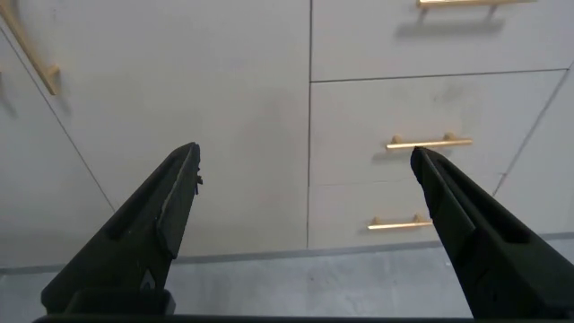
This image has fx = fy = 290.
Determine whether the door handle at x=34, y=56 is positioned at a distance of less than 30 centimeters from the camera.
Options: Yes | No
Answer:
No
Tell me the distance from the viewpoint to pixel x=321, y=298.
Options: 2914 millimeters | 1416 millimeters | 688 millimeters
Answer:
688 millimeters
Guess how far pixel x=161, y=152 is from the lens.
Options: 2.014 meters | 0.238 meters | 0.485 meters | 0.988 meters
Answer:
0.485 meters
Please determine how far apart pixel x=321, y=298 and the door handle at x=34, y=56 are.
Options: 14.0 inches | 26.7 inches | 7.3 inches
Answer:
26.7 inches
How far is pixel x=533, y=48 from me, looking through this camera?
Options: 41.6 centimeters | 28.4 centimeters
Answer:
41.6 centimeters
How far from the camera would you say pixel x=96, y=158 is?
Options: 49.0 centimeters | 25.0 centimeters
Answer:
49.0 centimeters
